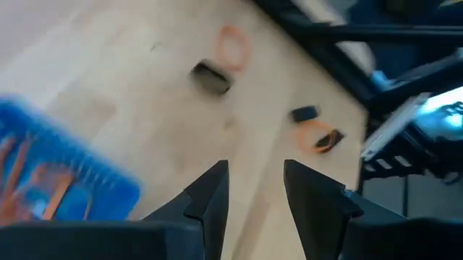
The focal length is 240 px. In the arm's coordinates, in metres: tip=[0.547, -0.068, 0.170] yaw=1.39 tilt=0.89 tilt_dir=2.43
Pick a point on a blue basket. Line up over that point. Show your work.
Blue basket: at (111, 188)
Spot straight below the gripper: (157, 202)
Offset right in the picture ≈ -0.047 m
Offset up in the picture ≈ 0.007 m
Picture right, in the arm's axes = (cos(yaw), sin(yaw)) = (cos(1.39), sin(1.39)) = (0.180, 0.984)
Picture up, in the arm's axes = (-sin(yaw), cos(yaw)) = (-0.984, 0.180)
Move = offset right × picture right + offset up × picture up = -0.047 × (0.180, 0.984) + 0.007 × (-0.984, 0.180) = (-0.015, -0.045) m
Goal = tip + move = (0.547, -0.068) + (-0.015, -0.045) = (0.532, -0.113) m
Distance to move = √((-0.015)² + (-0.045)²) = 0.047 m
Already lined up (within 0.02 m)? 0.047 ≥ 0.02, so no
